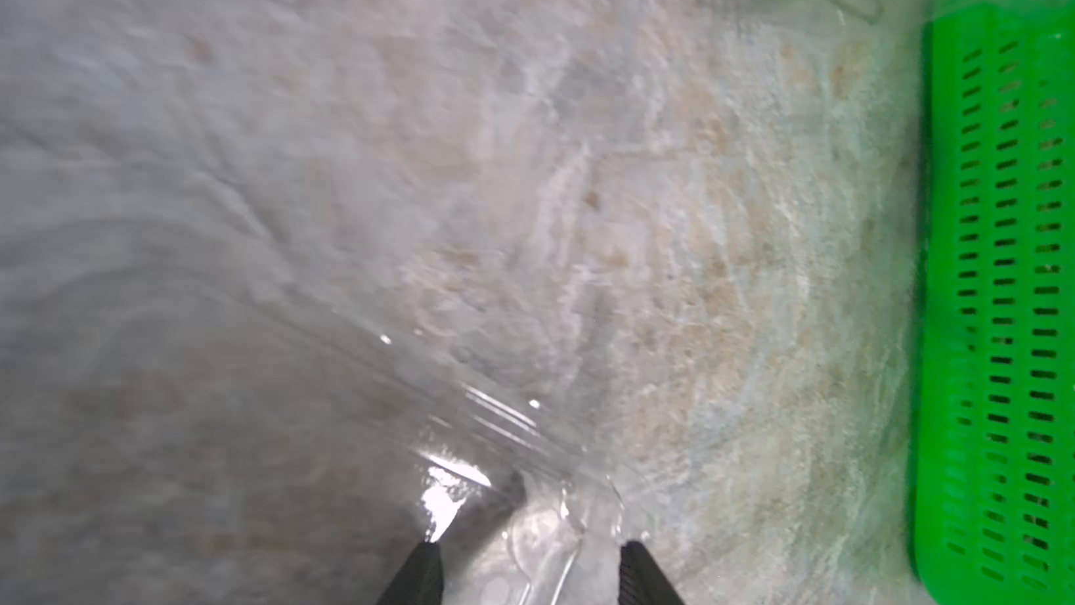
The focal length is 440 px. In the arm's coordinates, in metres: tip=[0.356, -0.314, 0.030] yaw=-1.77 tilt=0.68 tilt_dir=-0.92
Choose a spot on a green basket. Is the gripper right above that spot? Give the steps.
Green basket: pixel (1042, 551)
Where the gripper would land: (505, 530)
Gap right in the image ≈ 0.201 m
Gap up in the image ≈ -0.035 m
Image right, in the arm's axes = (cos(yaw), sin(yaw)) = (cos(-1.77), sin(-1.77)) = (-0.198, -0.980)
Image up, in the arm's axes = (-sin(yaw), cos(yaw)) = (0.980, -0.198)
Move = gap right × image right + gap up × image up = 0.201 × (-0.198, -0.980) + (-0.035) × (0.980, -0.198) = (-0.074, -0.190) m
Target = tip + move = (0.356, -0.314) + (-0.074, -0.190) = (0.282, -0.504) m
Distance to move = √((-0.074)² + (-0.190)²) = 0.204 m
Lined up (within 0.02 m)? 0.204 ≥ 0.02, so no
